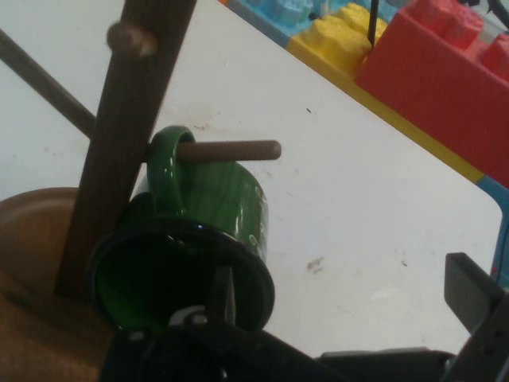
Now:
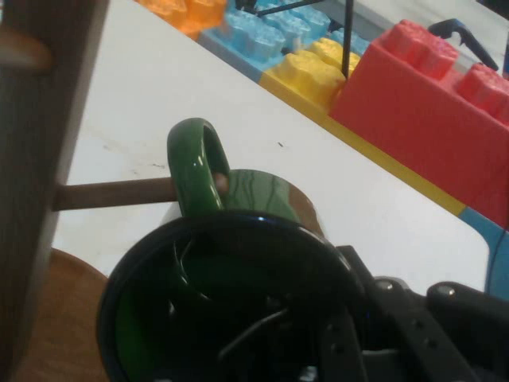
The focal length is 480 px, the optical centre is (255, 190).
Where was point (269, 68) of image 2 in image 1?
[296, 34]
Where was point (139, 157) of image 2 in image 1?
[181, 119]
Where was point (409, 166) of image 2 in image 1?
[430, 134]
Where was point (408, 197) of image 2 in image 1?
[427, 163]
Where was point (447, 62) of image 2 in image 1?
[472, 32]
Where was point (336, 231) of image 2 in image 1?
[358, 193]
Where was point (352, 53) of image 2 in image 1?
[379, 19]
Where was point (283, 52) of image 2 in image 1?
[311, 18]
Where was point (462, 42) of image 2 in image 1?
[490, 10]
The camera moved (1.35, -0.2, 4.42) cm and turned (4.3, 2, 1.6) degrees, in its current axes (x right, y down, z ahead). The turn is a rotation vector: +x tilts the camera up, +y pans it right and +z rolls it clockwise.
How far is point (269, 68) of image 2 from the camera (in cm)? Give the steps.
Same point in image 1: (296, 34)
Lens distortion: small
With the camera's turn undone = (296, 34) rotated by (-4.3, -2, -1.6) degrees = (275, 72)
Shift in x = 275 − 269 = 6 px, too small to triangulate
Estimated depth ≈ 92.0 cm
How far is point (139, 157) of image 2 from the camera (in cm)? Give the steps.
Same point in image 1: (181, 119)
Lens distortion: small
With the camera's turn undone = (181, 119) rotated by (-4.3, -2, -1.6) degrees = (163, 157)
Shift in x = 163 − 139 = 24 px
Pixels from centre = 163 − 255 = -92 px
Depth = (focal length × move right − pixels from centre × move ahead) / shift = (480 × 1.35 − (-92) × 4.42) / 24 = (648 − (-406.64)) / 24 = 1054.64 / 24 = 43.9 cm
